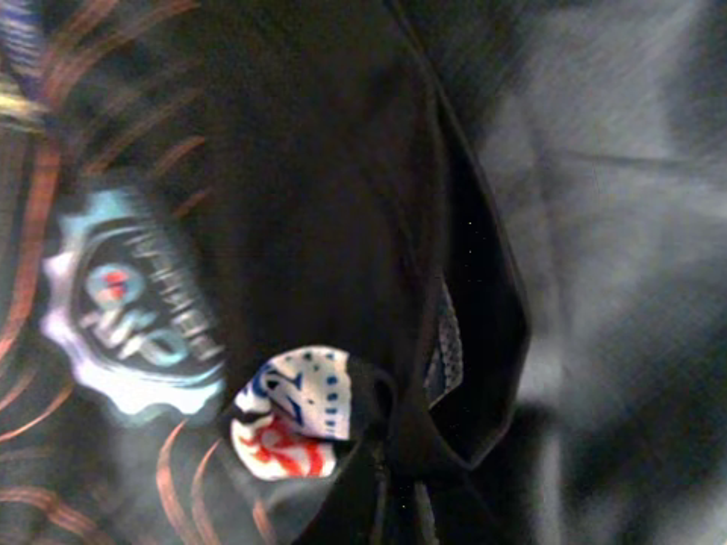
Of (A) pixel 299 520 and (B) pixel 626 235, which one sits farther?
(A) pixel 299 520

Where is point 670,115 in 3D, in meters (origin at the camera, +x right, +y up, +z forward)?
(0.055, 0.028, 0.083)

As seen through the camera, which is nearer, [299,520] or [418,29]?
[418,29]

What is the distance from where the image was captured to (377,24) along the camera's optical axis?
0.086 meters

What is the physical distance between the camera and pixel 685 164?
0.085m

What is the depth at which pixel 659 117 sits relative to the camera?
83 mm

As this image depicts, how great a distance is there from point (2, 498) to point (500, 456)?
4.98 inches

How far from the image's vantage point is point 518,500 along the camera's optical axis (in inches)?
4.20

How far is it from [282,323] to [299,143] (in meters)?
0.037

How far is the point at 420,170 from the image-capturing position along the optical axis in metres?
0.092

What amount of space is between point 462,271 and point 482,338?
0.015 m

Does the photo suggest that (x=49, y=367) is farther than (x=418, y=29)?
Yes

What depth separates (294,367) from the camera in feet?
0.347

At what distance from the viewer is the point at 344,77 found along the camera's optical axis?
0.090 meters

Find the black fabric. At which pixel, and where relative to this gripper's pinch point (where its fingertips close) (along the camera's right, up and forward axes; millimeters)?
[293, 303], offset (-21, 27, 9)

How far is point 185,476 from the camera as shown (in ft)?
0.395

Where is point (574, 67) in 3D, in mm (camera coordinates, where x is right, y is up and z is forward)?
(37, 36, 82)
